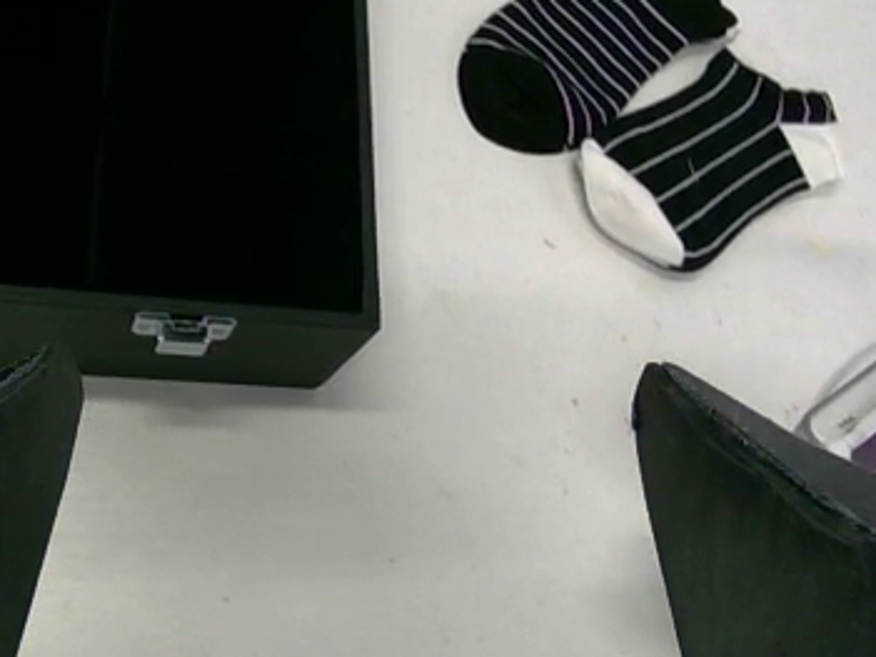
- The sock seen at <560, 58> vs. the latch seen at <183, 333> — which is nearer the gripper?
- The latch
